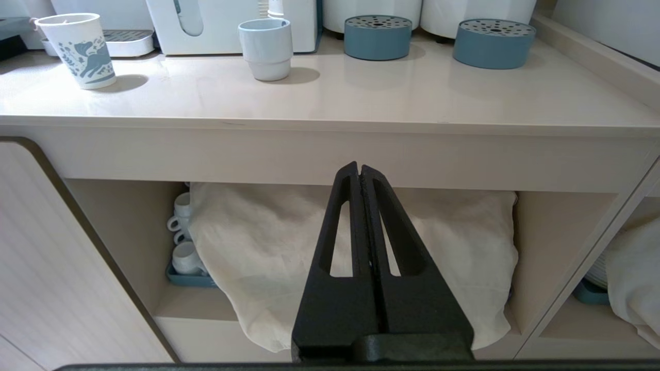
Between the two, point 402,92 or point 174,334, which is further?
point 174,334

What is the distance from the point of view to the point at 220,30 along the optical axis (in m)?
0.578

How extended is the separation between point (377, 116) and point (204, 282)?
23.56 inches

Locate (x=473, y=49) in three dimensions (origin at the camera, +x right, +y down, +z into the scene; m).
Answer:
(0.226, -0.221, 0.538)

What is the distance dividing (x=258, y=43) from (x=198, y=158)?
7.02 inches

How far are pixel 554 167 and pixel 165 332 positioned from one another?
2.767 feet

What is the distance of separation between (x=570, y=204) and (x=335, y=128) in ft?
1.403

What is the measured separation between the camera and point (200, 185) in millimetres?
767

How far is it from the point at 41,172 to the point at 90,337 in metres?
0.512

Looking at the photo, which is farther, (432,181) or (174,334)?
(174,334)

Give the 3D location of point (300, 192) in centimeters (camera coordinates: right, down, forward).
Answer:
(-6.7, 1.0, 72.9)

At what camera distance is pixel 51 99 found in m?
0.463

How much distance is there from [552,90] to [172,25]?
23.82 inches

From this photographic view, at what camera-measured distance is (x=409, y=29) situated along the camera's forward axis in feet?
1.870

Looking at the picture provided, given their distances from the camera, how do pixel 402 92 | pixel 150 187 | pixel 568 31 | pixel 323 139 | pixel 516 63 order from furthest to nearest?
pixel 150 187 > pixel 568 31 > pixel 516 63 > pixel 402 92 > pixel 323 139

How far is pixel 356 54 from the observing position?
582 mm

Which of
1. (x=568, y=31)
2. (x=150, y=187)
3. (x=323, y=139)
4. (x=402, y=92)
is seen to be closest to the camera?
(x=323, y=139)

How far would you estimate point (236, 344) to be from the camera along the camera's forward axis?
0.793m

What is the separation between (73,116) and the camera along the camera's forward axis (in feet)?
1.390

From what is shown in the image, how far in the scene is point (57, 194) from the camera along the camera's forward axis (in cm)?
49.9

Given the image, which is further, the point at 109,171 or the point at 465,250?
the point at 465,250

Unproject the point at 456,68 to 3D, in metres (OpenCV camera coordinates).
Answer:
(0.201, -0.191, 0.541)

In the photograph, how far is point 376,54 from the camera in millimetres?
567
